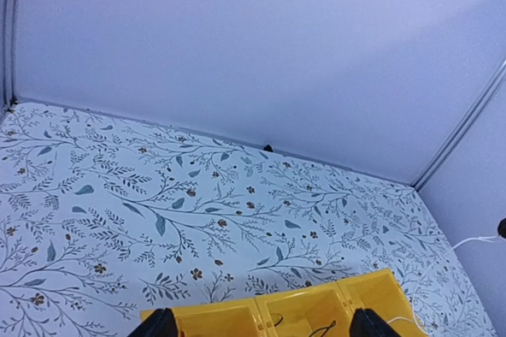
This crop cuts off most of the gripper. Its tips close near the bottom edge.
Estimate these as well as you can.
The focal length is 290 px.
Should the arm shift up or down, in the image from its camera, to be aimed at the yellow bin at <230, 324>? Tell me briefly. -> Shift down.
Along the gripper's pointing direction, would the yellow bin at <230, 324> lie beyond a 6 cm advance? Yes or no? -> yes
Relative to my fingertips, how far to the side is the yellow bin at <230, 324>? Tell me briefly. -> Maybe 3.7 cm to the left.
